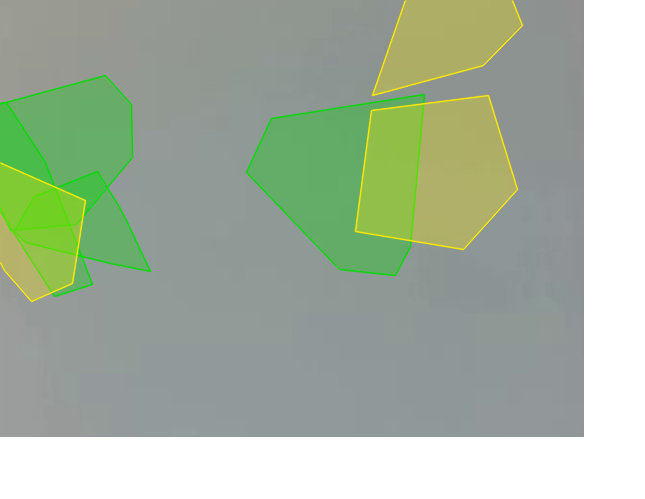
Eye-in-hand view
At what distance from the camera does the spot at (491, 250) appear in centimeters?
53 cm
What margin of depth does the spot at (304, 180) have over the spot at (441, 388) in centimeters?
8 cm
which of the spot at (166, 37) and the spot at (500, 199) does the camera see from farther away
The spot at (166, 37)
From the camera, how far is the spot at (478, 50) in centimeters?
63 cm
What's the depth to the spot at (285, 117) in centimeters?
59 cm
